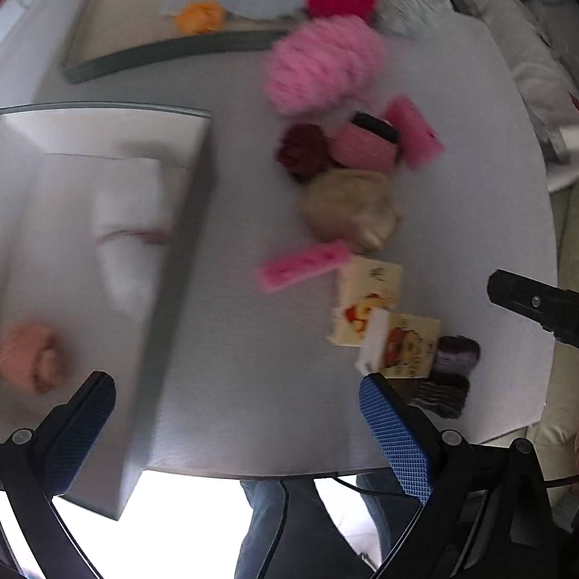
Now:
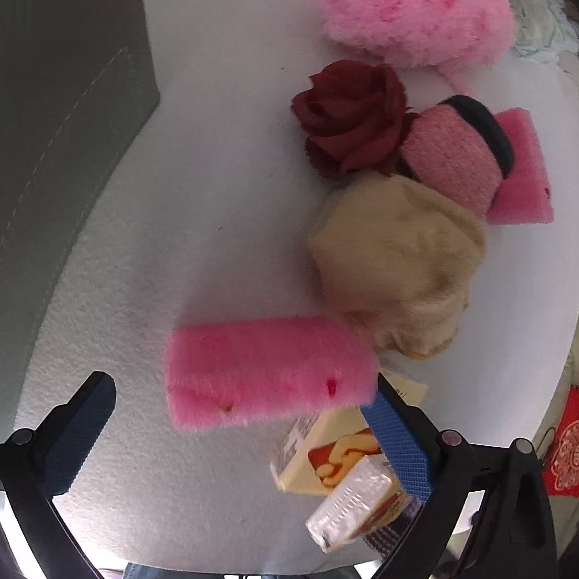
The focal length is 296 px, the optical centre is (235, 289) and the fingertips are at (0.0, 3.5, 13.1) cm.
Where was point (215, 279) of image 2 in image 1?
[267, 243]
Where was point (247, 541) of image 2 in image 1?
[334, 425]
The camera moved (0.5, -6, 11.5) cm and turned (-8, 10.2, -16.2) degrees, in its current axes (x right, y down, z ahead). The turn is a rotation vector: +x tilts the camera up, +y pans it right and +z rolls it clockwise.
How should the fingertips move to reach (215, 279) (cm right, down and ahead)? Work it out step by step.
Same point in image 1: (267, 243)
Lens distortion: small
With the camera's turn undone = (267, 243) rotated by (8, -10.2, 16.2) degrees = (233, 204)
Disparity in y = 204 - 279 = -75 px
Pixels from centre = 204 - 289 = -85 px
Depth = (focal length · move down - pixels from centre · move ahead) / disparity = (296 · (-6) - (-85) · 11.5) / (-75) = (-1776 - (-977.5)) / (-75) = -798.5 / (-75) = 10.6 cm
Right of the camera = (x - centre x) · depth / focal length = (215 - 235) · 10.6 / 296 = -0.7 cm
Down from the camera = (y - centre y) · depth / focal length = (279 - 289) · 10.6 / 296 = -0.4 cm
From the fingertips = (right, down, depth) - fingertips = (-0.7, -0.4, 10.6) - (0.0, 3.5, 13.1) = (-0.7, -3.9, -2.5) cm
Between the fingers? no
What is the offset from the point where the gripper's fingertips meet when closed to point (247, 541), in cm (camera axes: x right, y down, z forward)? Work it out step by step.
Same point in image 1: (334, 425)
Lens distortion: too large to triangulate
Depth by eye ≈ 13.8 cm
Right of the camera ≈ 0.7 cm
Down from the camera ≈ 16.1 cm
From the fingertips = (right, down, depth) - fingertips = (0.7, 16.1, 13.8) - (0.0, 3.5, 13.1) = (0.7, 12.6, 0.7) cm
Between the fingers? no
